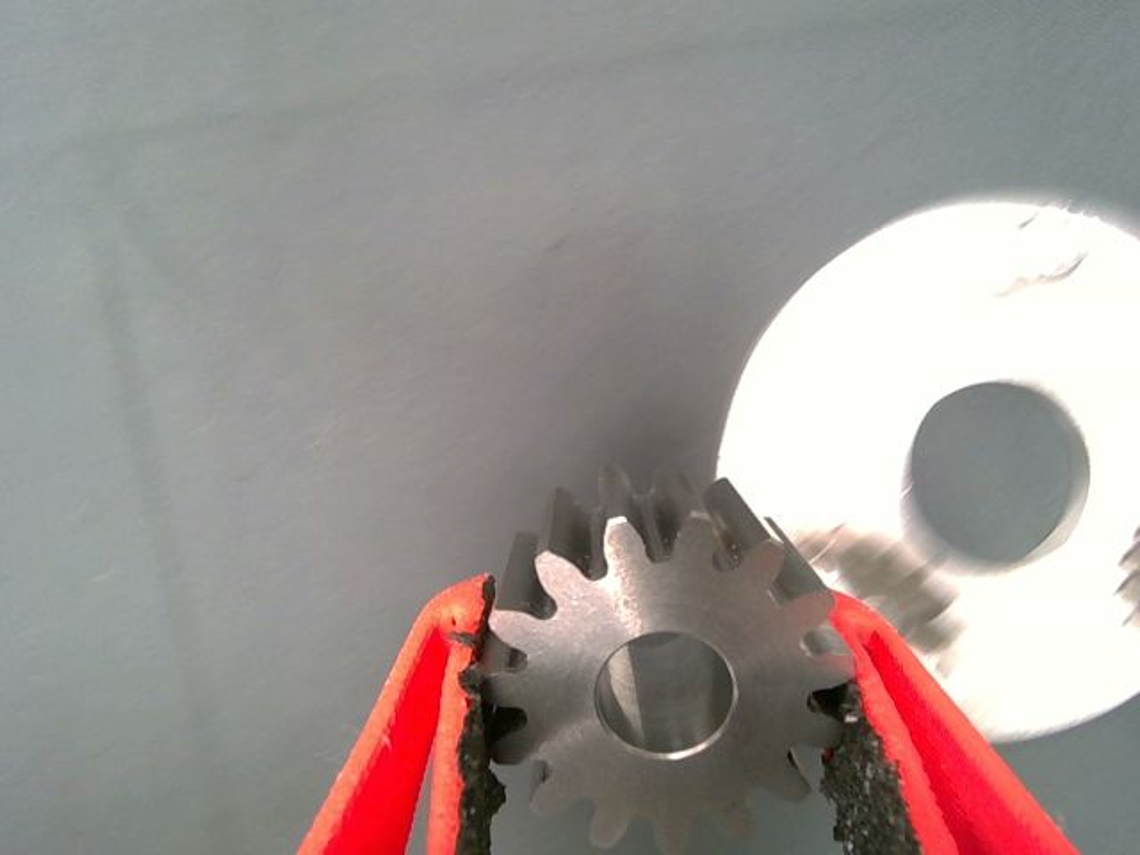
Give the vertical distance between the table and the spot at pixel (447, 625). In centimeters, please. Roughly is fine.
Measured up from the table, the spot at pixel (447, 625) is at 11 cm.
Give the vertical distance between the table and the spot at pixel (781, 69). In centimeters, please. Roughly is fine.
Relative to the table, the height of the spot at pixel (781, 69) is 0 cm.
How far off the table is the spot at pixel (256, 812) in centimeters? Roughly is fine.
Measured up from the table, the spot at pixel (256, 812) is at 0 cm.
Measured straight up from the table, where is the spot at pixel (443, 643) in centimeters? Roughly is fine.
The spot at pixel (443, 643) is 11 cm above the table.
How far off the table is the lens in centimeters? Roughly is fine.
The camera is 19 cm above the table.
